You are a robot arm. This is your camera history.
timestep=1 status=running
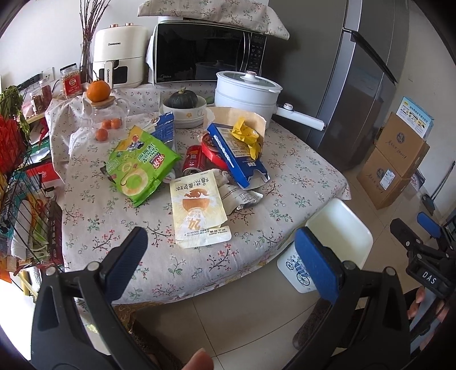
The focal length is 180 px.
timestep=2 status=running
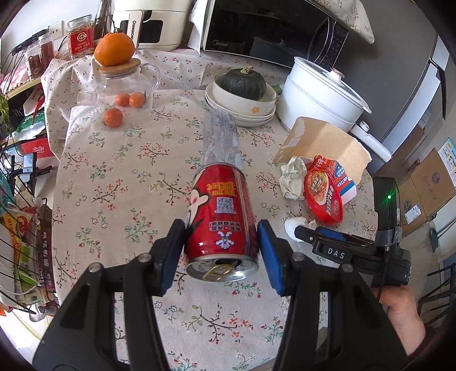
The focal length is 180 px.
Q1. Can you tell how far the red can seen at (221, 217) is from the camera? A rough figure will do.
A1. 0.11 m.

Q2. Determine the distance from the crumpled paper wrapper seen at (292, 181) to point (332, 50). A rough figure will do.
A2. 0.51 m.

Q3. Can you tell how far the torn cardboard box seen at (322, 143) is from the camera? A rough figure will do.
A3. 0.29 m.

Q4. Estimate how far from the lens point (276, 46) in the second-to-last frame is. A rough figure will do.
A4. 0.71 m.

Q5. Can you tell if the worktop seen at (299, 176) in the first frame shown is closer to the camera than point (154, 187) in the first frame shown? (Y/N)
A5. N.

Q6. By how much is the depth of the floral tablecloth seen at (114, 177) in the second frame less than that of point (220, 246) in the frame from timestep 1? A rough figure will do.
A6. 0.05 m.

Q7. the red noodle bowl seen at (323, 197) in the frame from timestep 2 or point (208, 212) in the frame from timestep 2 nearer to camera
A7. Point (208, 212) in the frame from timestep 2.

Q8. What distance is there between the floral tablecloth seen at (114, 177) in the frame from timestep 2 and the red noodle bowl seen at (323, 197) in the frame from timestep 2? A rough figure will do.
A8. 0.36 m.

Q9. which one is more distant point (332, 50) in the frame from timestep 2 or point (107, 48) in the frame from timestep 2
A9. Point (332, 50) in the frame from timestep 2.

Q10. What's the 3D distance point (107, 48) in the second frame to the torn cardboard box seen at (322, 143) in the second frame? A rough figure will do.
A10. 0.43 m.

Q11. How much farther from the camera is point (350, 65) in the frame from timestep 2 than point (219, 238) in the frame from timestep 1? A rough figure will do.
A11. 0.19 m.

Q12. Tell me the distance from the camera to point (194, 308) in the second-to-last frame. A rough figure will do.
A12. 0.43 m.

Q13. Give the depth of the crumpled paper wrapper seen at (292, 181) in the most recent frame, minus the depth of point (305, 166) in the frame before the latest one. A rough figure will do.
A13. -0.23 m.

